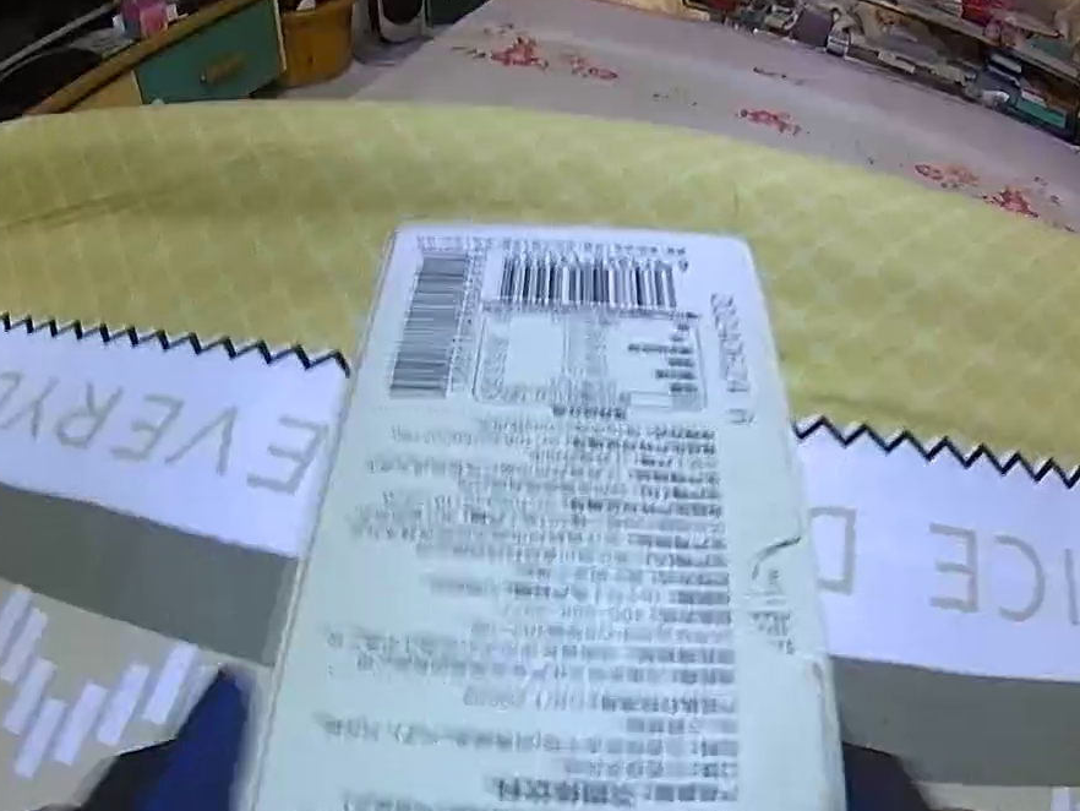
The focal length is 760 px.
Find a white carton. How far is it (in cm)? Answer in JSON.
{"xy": [556, 642], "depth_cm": 9.5}
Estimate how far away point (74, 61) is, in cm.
122.4
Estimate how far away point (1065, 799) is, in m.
0.105
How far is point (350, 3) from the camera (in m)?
1.834
